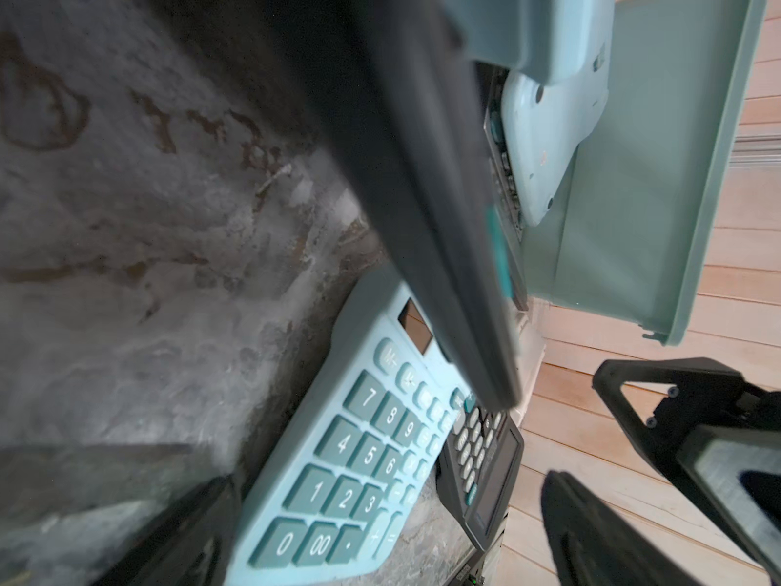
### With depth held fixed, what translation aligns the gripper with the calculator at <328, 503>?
21 millimeters to the left / 21 millimeters down

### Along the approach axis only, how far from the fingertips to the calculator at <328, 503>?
8 millimeters

